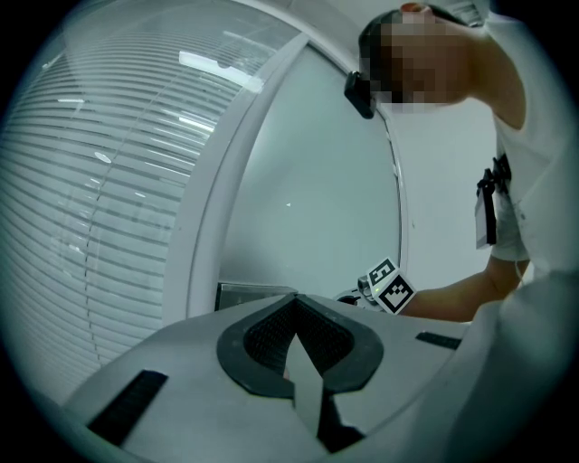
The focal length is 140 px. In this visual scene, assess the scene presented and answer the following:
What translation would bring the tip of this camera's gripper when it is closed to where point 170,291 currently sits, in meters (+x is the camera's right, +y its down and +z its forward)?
(-0.183, 0.036, 0.039)

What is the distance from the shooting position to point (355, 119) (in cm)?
58.5

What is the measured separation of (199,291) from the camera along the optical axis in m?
0.172

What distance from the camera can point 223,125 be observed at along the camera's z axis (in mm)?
196

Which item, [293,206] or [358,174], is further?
[358,174]

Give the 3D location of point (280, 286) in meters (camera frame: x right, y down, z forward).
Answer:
(-0.025, 0.131, 0.303)

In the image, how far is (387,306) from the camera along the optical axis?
0.611ft

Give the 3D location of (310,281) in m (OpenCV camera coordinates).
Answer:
(0.052, 0.140, 0.353)

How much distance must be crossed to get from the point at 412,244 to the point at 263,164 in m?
1.055

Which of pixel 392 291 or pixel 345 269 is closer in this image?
pixel 392 291

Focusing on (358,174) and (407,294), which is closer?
(407,294)

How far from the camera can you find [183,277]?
0.161 meters

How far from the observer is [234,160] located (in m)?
0.207

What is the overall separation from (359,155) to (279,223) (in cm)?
53.3

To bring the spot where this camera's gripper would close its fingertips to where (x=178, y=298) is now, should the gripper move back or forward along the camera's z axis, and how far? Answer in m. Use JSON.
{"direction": "forward", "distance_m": 0.044}

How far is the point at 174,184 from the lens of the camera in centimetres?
16.3

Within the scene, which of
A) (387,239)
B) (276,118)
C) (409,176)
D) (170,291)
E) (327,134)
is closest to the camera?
(170,291)

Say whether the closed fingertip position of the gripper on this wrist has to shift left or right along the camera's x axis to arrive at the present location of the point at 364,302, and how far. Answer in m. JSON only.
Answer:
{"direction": "right", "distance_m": 0.139}

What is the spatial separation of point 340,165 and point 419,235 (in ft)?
2.728

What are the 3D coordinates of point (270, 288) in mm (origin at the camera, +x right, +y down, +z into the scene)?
(-45, 126, 281)

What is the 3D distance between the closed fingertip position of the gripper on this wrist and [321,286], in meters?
0.297

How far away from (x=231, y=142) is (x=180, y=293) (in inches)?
10.11

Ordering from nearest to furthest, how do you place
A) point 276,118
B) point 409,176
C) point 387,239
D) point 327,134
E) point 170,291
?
point 170,291
point 276,118
point 327,134
point 387,239
point 409,176

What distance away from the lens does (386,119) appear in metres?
0.895

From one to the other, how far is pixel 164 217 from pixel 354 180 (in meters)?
0.581

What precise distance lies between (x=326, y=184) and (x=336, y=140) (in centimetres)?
21.5

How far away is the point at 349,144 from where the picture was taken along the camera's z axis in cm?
50.7
